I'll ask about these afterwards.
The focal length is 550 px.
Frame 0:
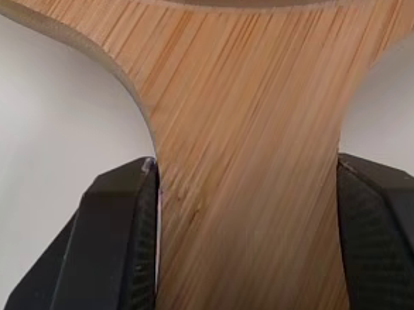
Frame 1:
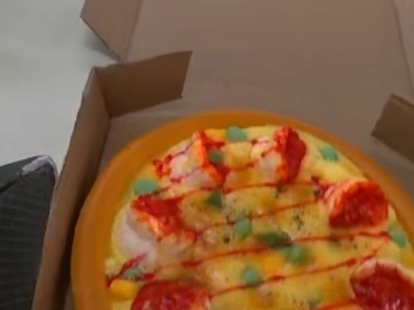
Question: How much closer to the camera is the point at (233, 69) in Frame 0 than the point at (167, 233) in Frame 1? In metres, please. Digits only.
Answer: 0.141

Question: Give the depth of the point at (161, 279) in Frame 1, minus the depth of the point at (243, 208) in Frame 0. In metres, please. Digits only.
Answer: 0.138

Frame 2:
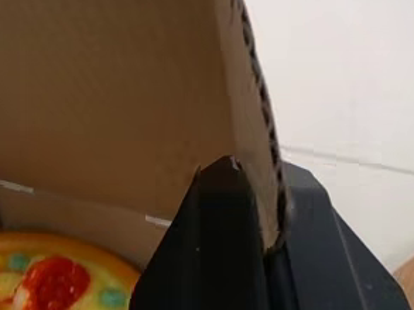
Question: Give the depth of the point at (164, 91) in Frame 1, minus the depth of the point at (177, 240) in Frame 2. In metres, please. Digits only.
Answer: 0.230

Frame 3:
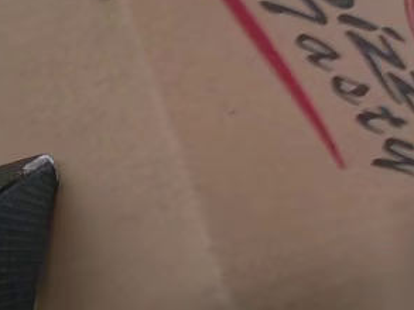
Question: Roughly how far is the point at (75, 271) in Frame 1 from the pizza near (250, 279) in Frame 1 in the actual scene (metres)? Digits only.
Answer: 0.074

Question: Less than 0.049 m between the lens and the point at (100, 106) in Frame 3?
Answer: No.

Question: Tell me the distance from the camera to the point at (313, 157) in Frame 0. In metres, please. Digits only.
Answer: 0.097

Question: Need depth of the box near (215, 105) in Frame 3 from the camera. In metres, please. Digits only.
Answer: 0.108

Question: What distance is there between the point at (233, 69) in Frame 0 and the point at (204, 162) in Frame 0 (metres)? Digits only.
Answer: 0.019

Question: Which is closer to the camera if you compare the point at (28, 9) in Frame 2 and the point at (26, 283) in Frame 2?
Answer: point at (28, 9) in Frame 2

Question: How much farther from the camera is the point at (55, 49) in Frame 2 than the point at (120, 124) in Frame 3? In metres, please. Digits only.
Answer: 0.027

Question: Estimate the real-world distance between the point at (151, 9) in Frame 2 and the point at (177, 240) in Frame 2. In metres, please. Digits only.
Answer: 0.048

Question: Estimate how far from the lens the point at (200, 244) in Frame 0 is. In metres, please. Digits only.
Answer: 0.092

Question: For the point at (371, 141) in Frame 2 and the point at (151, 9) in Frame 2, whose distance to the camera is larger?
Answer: point at (371, 141) in Frame 2

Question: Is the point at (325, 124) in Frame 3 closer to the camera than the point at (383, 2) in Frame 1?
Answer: Yes.

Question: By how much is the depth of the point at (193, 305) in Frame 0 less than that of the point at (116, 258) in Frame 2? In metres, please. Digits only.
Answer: 0.160

